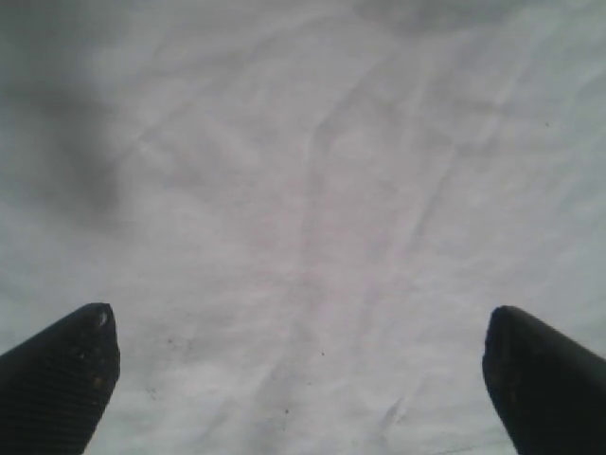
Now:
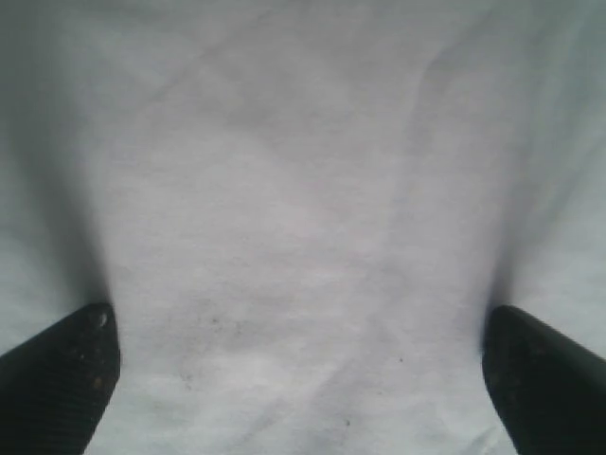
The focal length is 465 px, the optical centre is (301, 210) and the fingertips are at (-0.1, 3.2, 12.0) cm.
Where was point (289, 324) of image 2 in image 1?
[231, 337]
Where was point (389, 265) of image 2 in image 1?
[305, 281]
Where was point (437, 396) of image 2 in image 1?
[355, 380]
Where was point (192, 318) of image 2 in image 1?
[152, 340]
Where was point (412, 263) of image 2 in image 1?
[322, 276]
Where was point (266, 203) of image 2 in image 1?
[204, 242]
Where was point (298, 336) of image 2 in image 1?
[239, 345]
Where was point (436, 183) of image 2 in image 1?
[332, 214]
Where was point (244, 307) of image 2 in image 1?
[193, 327]
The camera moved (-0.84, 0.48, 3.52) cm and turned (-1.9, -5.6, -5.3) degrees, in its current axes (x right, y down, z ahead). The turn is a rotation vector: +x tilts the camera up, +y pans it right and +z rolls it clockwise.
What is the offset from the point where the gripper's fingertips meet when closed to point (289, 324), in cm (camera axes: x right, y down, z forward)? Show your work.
In image 1: (231, 337)
Lens distortion: small
Without the rotation = (231, 337) rotated by (1.9, 5.6, 5.3) degrees = (267, 315)
Parallax in x = 267 - 289 = -22 px
Pixels from centre = 267 - 301 = -34 px
Depth = (focal length * move right - pixels from centre * move ahead) / parallax = (465 * (-0.84) - (-34) * 3.52) / (-22) = (-390.6 - (-119.68)) / (-22) = -270.92 / (-22) = 12.3 cm
Right of the camera = (x - centre x) * depth / focal length = (289 - 301) * 12.3 / 465 = -0.3 cm
Down from the camera = (y - centre y) * depth / focal length = (324 - 210) * 12.3 / 465 = 3.0 cm
From the fingertips = (right, down, depth) - fingertips = (-0.3, 3.0, 12.3) - (-0.1, 3.2, 12.0) = (-0.2, -0.2, 0.3) cm
Between the fingers? yes
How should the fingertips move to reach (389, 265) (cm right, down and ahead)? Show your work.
In image 1: (305, 281)
Lens distortion: small
Without the rotation = (305, 281) rotated by (1.9, 5.6, 5.3) degrees = (345, 268)
Parallax in x = 345 - 389 = -44 px
Pixels from centre = 345 - 301 = 44 px
Depth = (focal length * move right - pixels from centre * move ahead) / parallax = (465 * (-0.84) - 44 * 3.52) / (-44) = (-390.6 - 154.88) / (-44) = -545.48 / (-44) = 12.4 cm
Right of the camera = (x - centre x) * depth / focal length = (389 - 301) * 12.4 / 465 = 2.3 cm
Down from the camera = (y - centre y) * depth / focal length = (265 - 210) * 12.4 / 465 = 1.5 cm
From the fingertips = (right, down, depth) - fingertips = (2.3, 1.5, 12.4) - (-0.1, 3.2, 12.0) = (2.4, -1.7, 0.4) cm
Between the fingers? maybe
